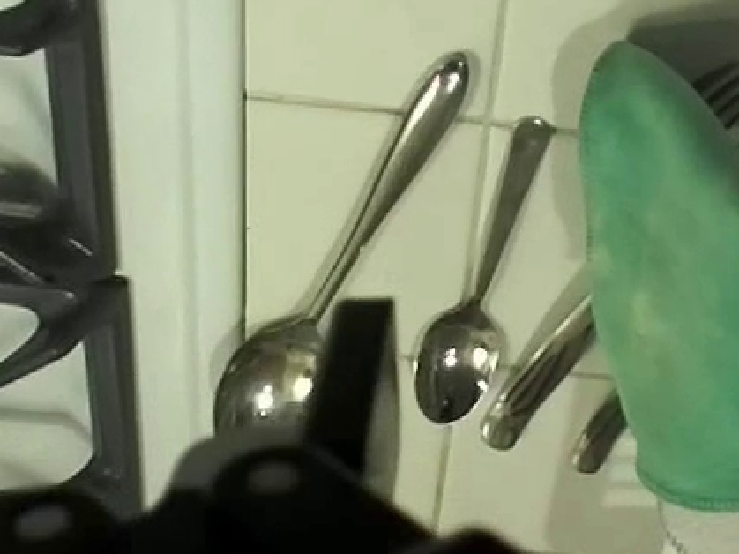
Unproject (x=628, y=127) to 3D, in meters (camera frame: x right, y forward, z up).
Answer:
(0.072, 0.351, 0.041)

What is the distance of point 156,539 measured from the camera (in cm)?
11.8

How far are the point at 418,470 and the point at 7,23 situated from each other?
24.0cm

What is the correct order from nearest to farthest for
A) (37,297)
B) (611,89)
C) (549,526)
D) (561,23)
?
(611,89) → (561,23) → (37,297) → (549,526)

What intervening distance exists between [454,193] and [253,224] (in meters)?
0.07

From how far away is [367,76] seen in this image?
413 mm

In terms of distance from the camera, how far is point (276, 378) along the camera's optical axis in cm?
48.9

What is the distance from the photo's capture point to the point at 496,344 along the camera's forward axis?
1.557ft

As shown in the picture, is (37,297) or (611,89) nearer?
(611,89)

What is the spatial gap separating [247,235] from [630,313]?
158mm

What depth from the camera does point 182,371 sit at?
0.51 metres

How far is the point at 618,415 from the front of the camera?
498mm

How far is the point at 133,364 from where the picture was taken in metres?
0.52

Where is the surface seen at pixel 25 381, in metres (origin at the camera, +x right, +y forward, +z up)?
(-0.137, 0.547, -0.041)

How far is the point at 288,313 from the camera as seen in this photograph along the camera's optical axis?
484 millimetres

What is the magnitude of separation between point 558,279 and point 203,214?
0.13 m

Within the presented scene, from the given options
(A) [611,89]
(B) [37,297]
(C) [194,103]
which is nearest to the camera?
(A) [611,89]

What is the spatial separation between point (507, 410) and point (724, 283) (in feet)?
0.65

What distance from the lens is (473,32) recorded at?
399mm

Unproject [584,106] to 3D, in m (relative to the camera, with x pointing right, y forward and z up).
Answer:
(0.064, 0.375, 0.050)

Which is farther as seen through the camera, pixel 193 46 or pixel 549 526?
pixel 549 526

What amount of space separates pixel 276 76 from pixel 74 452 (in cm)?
22.7

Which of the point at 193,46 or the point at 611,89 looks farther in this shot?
the point at 193,46
